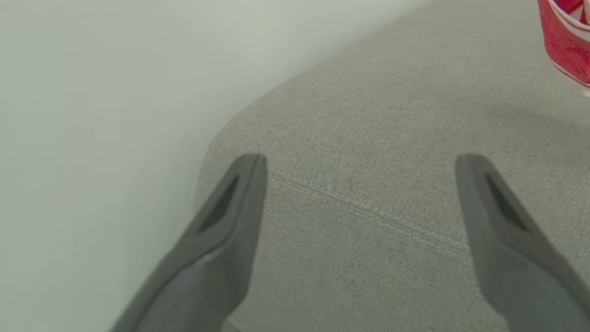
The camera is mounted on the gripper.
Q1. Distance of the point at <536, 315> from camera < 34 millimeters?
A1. No

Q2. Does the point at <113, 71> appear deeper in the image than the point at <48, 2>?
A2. Yes

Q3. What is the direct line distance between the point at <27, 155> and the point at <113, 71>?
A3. 105 millimeters

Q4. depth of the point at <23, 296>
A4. 516 millimeters

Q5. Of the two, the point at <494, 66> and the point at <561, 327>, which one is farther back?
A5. The point at <494, 66>

